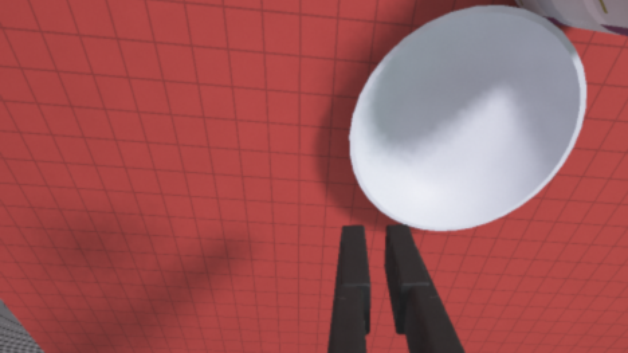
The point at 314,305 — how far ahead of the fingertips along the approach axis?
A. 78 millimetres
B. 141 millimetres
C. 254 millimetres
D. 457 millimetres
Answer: B
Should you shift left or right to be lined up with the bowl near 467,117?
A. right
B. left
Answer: A
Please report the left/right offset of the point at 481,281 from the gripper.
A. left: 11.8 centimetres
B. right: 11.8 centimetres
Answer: B
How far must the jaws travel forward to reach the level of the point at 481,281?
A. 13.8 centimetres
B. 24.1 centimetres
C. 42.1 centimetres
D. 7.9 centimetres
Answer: A
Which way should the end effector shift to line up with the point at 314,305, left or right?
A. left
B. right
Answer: A
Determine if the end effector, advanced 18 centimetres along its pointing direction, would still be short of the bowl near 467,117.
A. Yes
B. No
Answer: B
